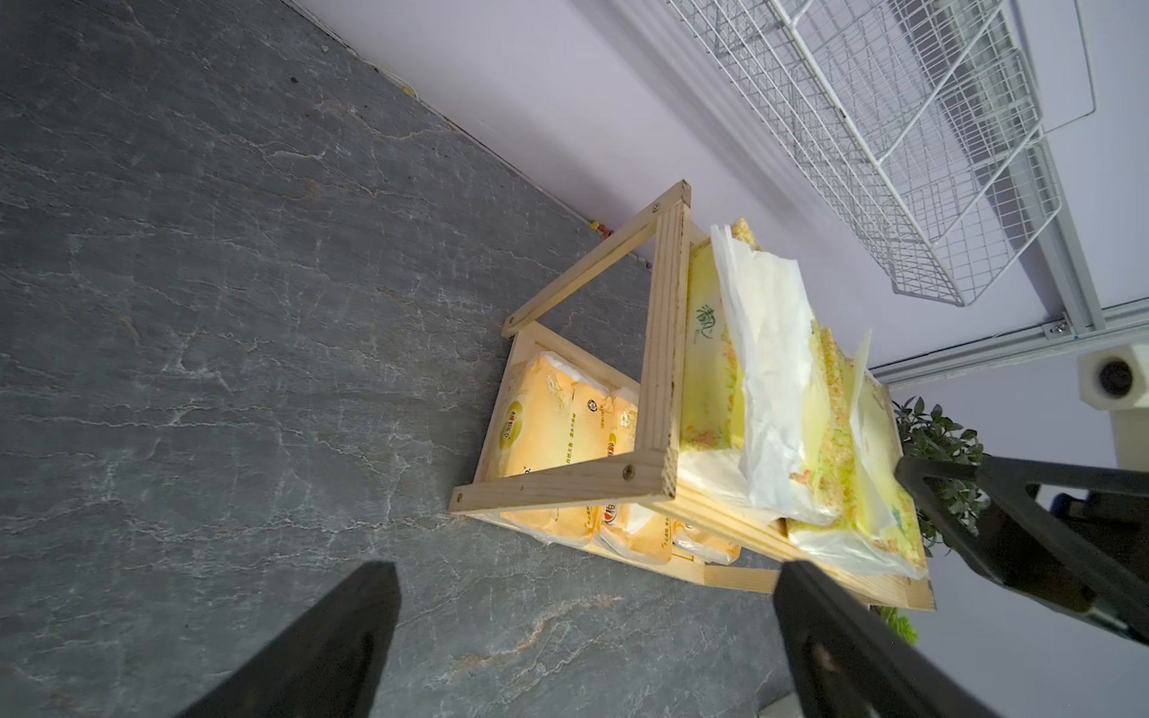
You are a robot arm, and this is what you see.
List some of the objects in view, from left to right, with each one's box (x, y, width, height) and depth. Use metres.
- wooden shelf rack: [448, 181, 486, 429], 0.170 m
- yellow tissue pack: [487, 352, 121, 194], 0.333 m
- yellow tissue pack: [595, 390, 77, 175], 0.363 m
- yellow tissue pack: [674, 522, 67, 43], 0.411 m
- yellow tissue pack: [678, 240, 101, 283], 0.162 m
- yellow tissue pack: [787, 330, 139, 249], 0.210 m
- yellow tissue pack: [791, 322, 62, 194], 0.209 m

